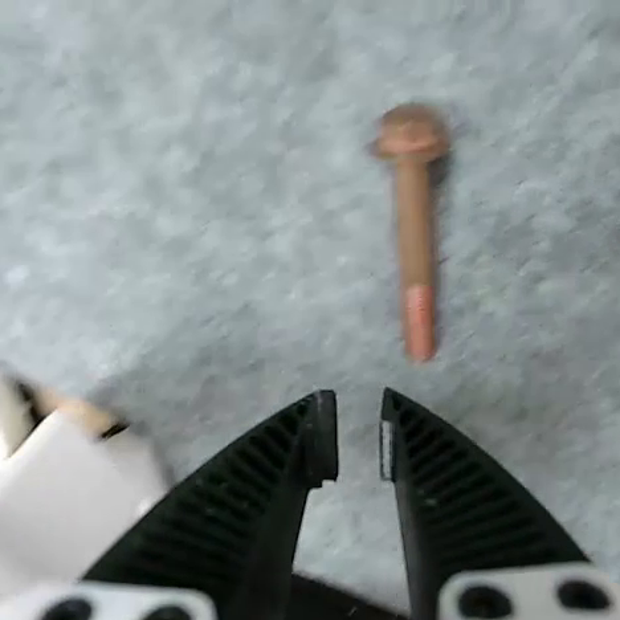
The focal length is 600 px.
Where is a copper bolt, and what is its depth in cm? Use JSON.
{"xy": [412, 139], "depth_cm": 15.1}
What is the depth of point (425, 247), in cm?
16.8
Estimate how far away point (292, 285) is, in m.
0.185
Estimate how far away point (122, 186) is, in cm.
17.1
